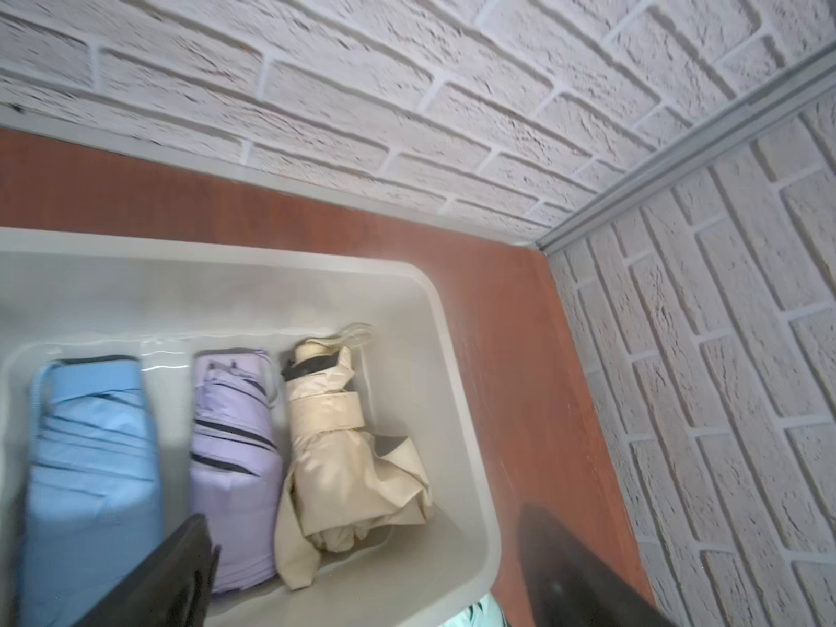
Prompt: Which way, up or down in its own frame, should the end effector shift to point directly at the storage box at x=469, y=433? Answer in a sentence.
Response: To aim directly at the storage box at x=469, y=433, the end effector must shift, in its own frame, down.

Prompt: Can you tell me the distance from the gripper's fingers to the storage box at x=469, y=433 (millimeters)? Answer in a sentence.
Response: The gap from the gripper tips to the storage box at x=469, y=433 is around 167 mm.

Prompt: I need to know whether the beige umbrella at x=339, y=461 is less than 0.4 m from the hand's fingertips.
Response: Yes

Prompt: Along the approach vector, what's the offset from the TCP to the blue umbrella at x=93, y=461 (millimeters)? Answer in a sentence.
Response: The gripper's remaining advance to be level with the blue umbrella at x=93, y=461 is 103 mm.

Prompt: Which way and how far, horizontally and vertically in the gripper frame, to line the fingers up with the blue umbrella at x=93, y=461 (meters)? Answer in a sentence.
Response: To line the gripper up with the blue umbrella at x=93, y=461 in its own frame, it should move 0.180 m to the left and 0.089 m down.

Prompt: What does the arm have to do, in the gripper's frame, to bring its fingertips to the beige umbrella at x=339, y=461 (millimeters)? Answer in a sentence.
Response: In gripper coordinates, the offset from the fingertips to the beige umbrella at x=339, y=461 is 25 mm to the left, 126 mm down and 137 mm forward.

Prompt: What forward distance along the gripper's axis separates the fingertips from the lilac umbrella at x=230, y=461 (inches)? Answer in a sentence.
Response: The gripper's remaining advance to be level with the lilac umbrella at x=230, y=461 is 5.0 in.

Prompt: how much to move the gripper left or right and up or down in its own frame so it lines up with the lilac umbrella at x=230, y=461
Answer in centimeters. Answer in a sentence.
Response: The alignment correction needed for the lilac umbrella at x=230, y=461 in the tool frame is 10.4 cm to the left and 11.5 cm down.

